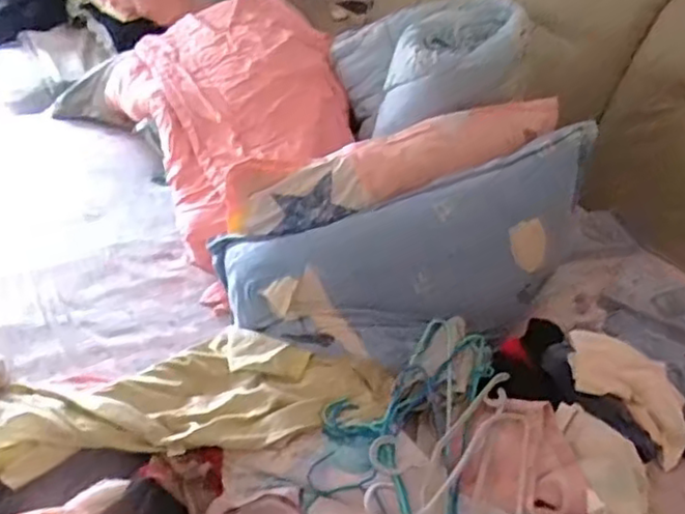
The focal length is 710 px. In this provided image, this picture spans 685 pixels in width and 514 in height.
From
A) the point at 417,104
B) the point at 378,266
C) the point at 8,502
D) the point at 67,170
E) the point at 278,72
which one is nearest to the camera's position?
the point at 8,502

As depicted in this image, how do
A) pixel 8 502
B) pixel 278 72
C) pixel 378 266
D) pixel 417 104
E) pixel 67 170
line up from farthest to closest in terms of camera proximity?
pixel 67 170 > pixel 278 72 > pixel 417 104 > pixel 378 266 > pixel 8 502

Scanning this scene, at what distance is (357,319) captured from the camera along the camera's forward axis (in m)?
1.219

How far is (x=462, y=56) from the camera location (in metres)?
1.373

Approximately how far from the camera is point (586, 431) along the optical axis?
1110 millimetres

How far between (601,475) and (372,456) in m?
0.358

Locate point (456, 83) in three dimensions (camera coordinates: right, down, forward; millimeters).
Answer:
(223, -339, 1380)

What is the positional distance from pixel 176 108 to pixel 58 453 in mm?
816

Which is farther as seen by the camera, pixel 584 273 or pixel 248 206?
pixel 584 273

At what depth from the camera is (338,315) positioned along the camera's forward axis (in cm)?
118.6

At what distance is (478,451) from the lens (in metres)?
1.091

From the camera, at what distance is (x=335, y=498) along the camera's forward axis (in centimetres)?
102.4

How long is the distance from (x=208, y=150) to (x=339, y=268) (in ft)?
1.501

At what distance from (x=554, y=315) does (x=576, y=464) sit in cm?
52.2

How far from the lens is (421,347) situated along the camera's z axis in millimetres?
1201

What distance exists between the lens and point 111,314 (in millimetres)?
1328

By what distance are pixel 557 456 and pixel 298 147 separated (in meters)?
0.798

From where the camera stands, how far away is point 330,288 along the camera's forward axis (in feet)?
3.971

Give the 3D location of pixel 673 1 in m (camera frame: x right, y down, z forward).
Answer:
(1.010, -0.780, 2.154)

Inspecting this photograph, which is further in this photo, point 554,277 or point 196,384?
point 554,277

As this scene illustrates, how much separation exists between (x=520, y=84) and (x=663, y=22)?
0.952 meters

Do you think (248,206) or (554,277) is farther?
(554,277)

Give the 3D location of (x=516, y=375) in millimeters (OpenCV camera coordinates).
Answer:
(315, 214, 1276)
